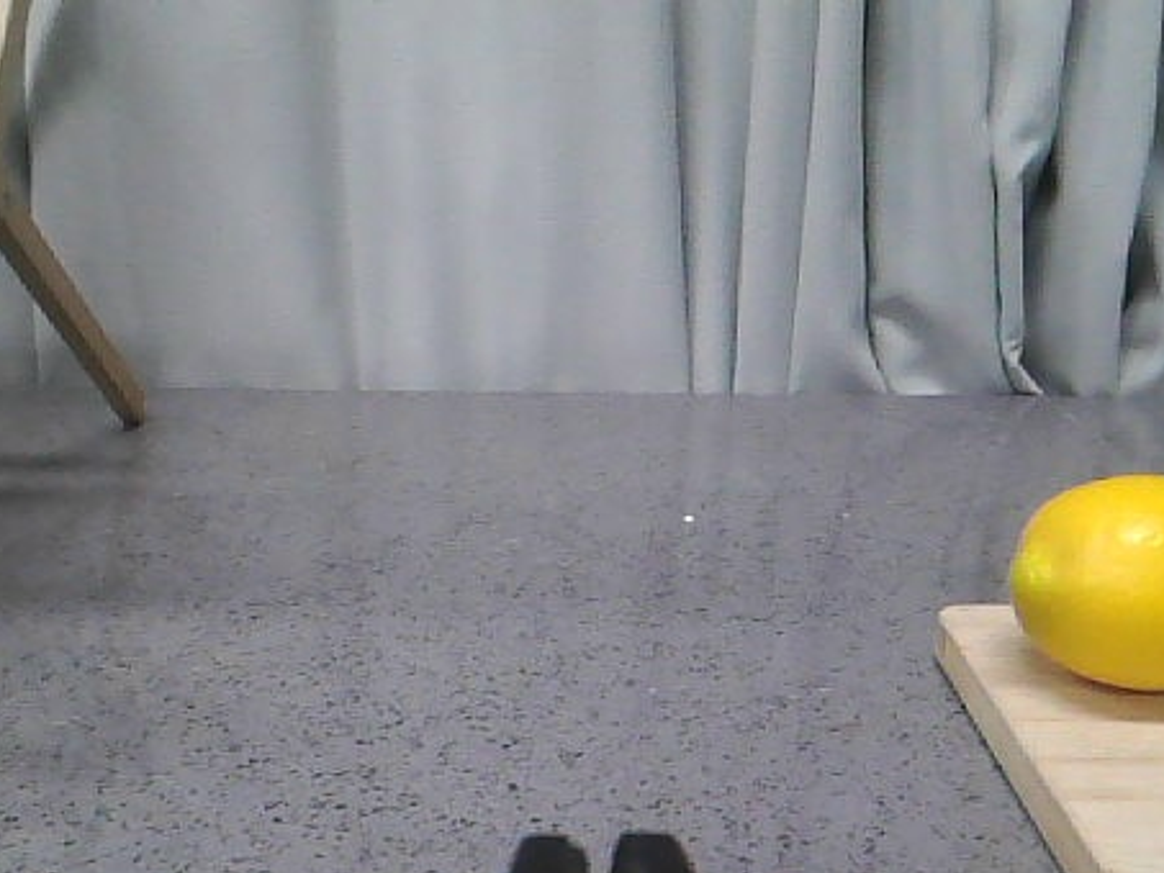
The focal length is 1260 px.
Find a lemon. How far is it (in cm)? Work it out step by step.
Pixel: (1155, 584)
Opposite edges: (1155, 476), (1155, 689)
Size in pixels = 689 - 476 = 213 px
Physical size: about 6.2 cm
Distance = focal length * physical size / size in pixels = 1260 * 6.2 / 213 = 36.7 cm
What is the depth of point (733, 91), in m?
0.69
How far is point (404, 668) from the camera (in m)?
0.43
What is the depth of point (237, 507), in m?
0.57
